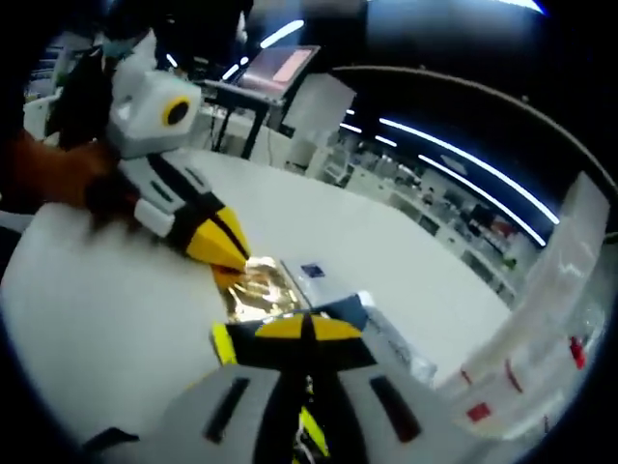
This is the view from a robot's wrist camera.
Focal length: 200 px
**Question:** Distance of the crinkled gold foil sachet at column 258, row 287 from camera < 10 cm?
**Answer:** Nope

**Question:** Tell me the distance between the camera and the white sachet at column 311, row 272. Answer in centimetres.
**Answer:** 21.7

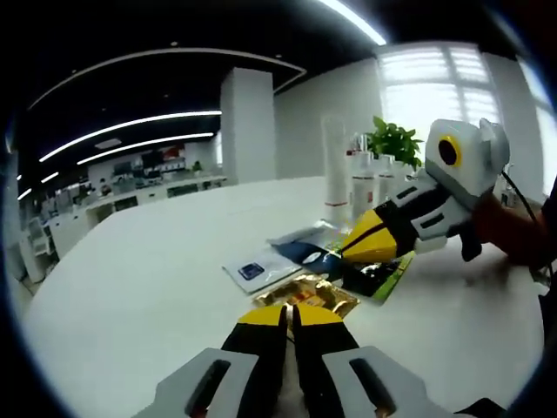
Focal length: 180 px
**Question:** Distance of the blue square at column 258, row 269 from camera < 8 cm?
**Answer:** Nope

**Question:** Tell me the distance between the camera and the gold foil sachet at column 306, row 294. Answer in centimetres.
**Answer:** 14.8

